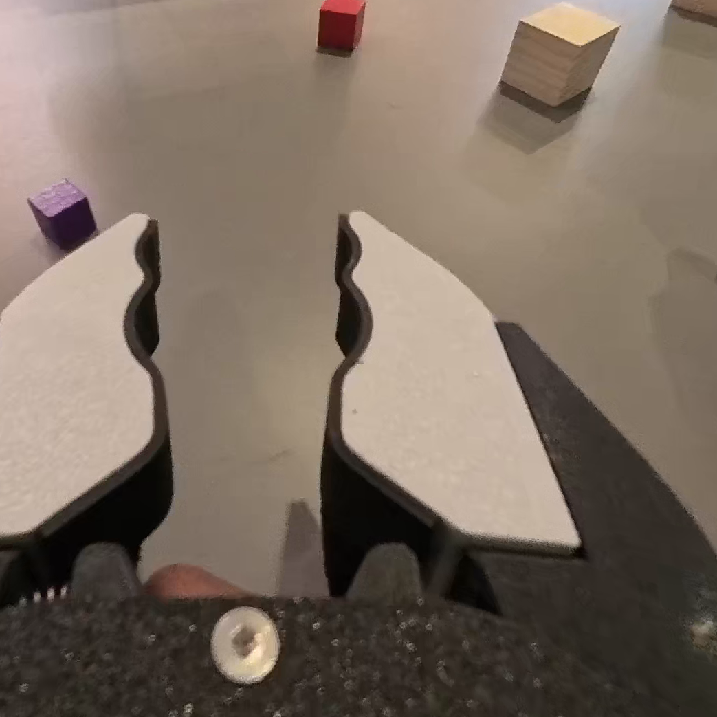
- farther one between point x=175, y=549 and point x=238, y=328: point x=238, y=328
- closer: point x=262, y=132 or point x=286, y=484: point x=286, y=484
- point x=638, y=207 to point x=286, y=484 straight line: 22 cm
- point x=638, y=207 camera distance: 29 cm
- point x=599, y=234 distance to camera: 28 cm
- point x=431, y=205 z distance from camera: 27 cm
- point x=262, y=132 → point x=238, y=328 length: 14 cm
